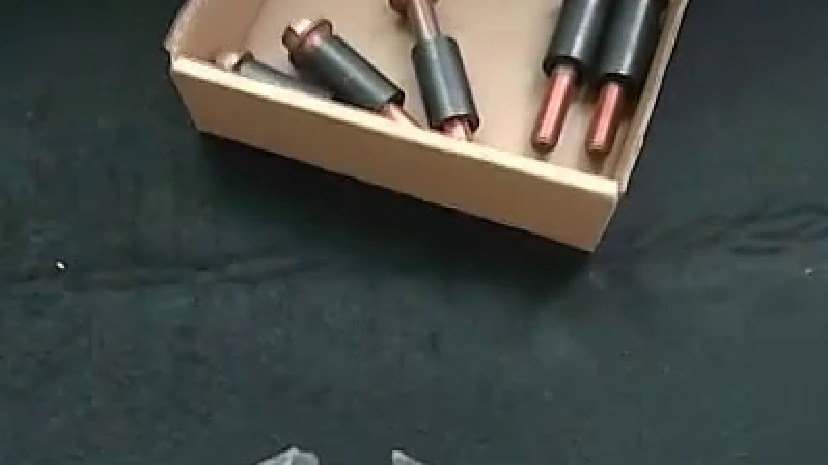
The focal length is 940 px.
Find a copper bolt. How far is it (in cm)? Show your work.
Position in the image: (602, 127)
Endpoints: (597, 153), (615, 81)
Apparent span = sqrt((615 - 597)**2 + (153 - 81)**2) = 74 px
Physical span ~ 2.7 cm
Distance = focal length * physical span / apparent span = 940 * 2.7 / 74 = 34.3 cm
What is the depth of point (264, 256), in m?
0.33
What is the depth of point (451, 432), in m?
0.31
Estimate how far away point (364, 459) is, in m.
0.31
